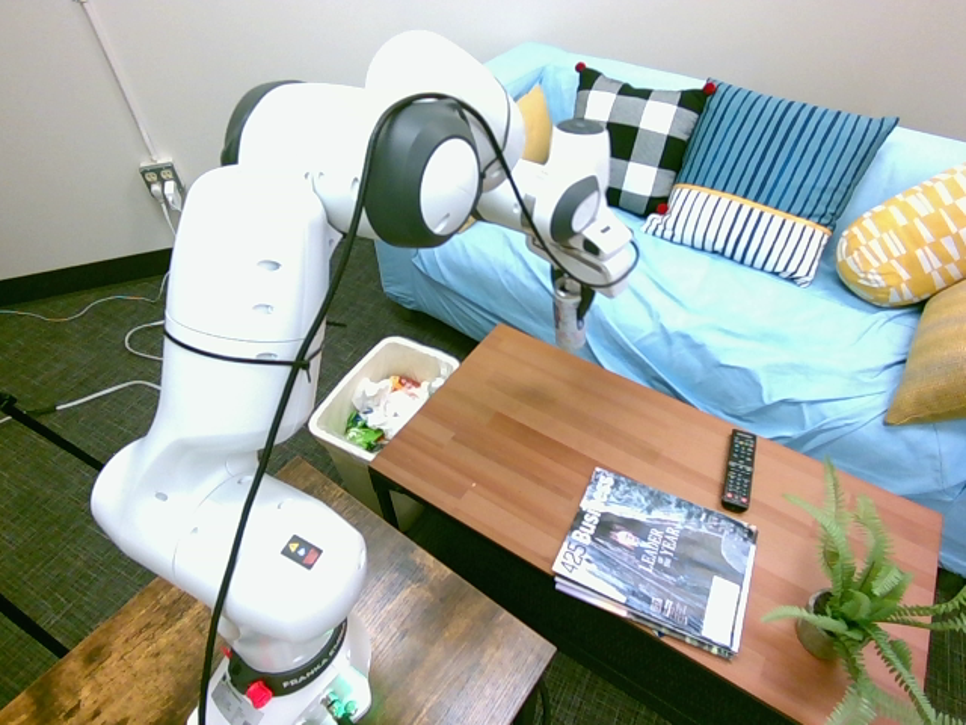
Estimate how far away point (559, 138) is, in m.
0.791
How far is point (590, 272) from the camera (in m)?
0.937
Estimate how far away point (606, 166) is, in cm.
83.4
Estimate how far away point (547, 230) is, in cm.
78.8
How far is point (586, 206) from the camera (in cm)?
79.2
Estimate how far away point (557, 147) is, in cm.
78.9
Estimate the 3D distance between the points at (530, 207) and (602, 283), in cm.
20.9
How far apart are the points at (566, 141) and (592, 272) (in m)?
0.222
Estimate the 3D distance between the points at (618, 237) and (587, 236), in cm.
4.5
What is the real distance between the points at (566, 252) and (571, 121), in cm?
21.6
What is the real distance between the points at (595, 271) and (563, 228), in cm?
16.2
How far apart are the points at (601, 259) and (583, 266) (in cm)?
6.1
